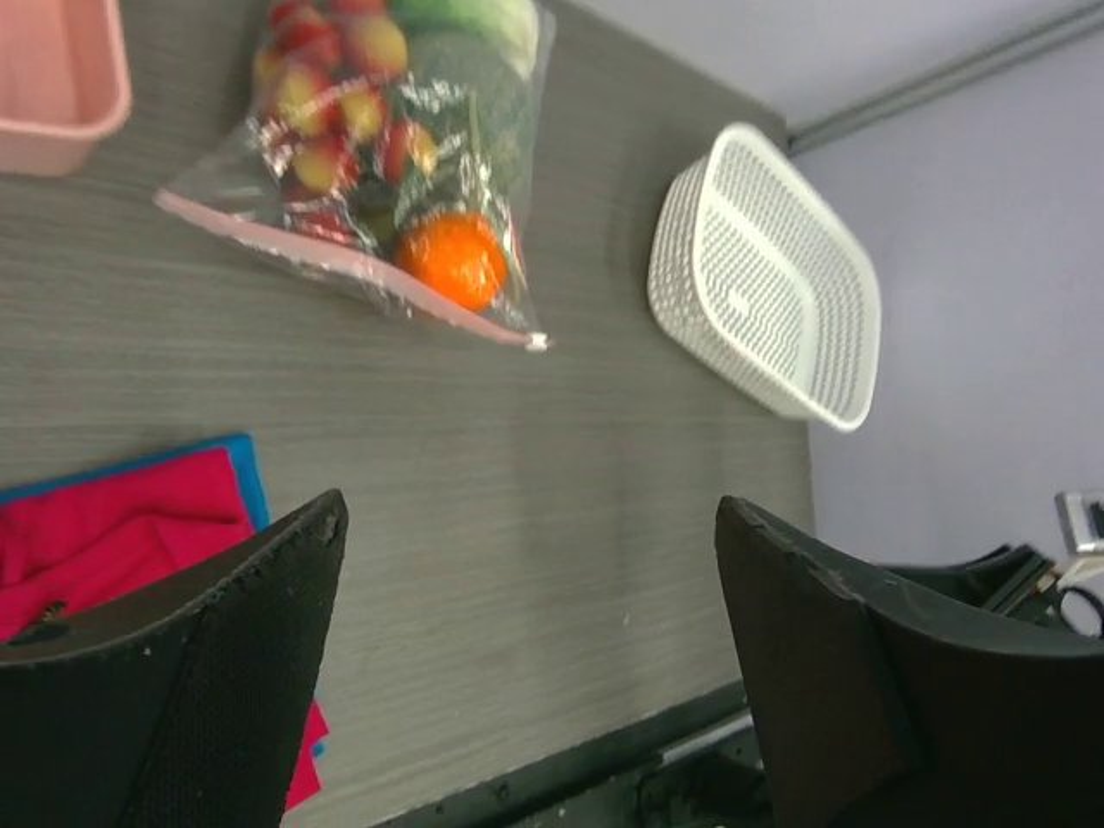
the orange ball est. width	2.6 inches
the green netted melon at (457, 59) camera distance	17.0 inches
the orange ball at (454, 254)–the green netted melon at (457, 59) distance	4.9 inches
